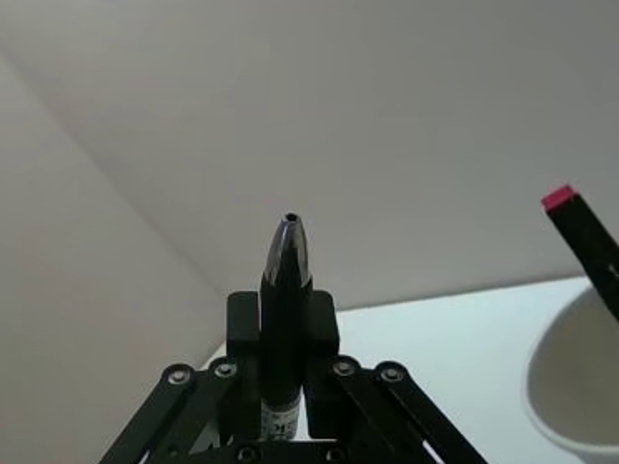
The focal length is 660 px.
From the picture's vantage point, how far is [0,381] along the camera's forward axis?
787 mm

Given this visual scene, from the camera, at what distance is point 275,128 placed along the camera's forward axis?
2.003 ft

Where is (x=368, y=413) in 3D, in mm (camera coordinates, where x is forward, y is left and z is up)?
(147, -12, -39)

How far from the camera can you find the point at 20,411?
79.8cm

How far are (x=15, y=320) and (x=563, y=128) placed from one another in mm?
681

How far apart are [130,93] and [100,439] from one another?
0.45 metres

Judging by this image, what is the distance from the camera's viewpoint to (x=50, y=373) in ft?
2.72

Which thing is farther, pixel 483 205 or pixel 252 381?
pixel 483 205

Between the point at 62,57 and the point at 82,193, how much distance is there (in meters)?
0.20

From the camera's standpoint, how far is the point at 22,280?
2.703 ft

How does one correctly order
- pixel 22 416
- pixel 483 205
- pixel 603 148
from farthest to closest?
1. pixel 22 416
2. pixel 483 205
3. pixel 603 148

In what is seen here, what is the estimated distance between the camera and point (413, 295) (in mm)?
663

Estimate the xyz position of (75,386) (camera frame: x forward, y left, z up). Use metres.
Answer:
(0.847, 0.305, -0.202)

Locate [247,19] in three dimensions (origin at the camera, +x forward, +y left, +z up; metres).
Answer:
(0.524, 0.051, 0.176)

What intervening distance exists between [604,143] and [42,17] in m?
0.63

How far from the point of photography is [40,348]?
825 millimetres

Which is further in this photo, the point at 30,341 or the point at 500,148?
the point at 30,341

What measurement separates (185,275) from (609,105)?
69.9 cm

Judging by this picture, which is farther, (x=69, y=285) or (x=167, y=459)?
(x=69, y=285)

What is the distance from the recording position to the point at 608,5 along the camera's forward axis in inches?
13.64

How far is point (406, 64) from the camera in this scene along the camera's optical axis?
457mm

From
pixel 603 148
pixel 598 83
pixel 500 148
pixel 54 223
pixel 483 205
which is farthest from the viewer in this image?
pixel 54 223

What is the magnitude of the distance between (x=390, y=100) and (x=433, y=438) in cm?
37.9
